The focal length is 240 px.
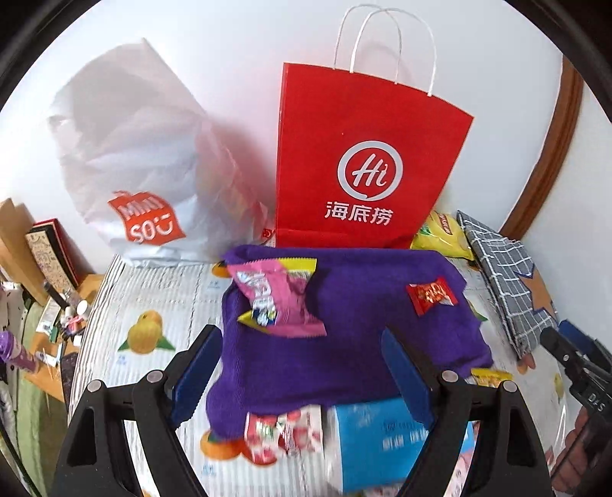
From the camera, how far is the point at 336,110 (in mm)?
204

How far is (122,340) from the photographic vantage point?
23.3 cm

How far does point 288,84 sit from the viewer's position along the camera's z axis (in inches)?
7.07

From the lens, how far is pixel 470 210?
0.470 m

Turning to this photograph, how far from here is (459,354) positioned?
0.263 m

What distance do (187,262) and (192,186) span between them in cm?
14.4

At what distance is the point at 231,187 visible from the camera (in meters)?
0.275

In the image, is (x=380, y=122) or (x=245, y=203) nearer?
(x=380, y=122)

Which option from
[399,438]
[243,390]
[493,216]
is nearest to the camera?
[399,438]

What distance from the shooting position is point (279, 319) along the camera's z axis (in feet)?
0.802

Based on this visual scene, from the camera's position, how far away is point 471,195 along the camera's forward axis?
0.436 m

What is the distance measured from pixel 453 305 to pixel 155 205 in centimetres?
42.9

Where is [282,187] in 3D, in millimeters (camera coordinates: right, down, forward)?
(-24, -96, 278)

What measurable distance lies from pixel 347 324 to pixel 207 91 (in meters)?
0.385

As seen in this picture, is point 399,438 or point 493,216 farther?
point 493,216

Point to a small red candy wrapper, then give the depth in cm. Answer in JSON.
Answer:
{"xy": [432, 295], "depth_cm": 31.0}

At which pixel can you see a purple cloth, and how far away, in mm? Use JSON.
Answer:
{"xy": [352, 344], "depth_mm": 275}

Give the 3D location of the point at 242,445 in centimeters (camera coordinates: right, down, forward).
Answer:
(-6.1, 18.6, 18.5)

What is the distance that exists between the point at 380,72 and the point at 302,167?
0.212 metres
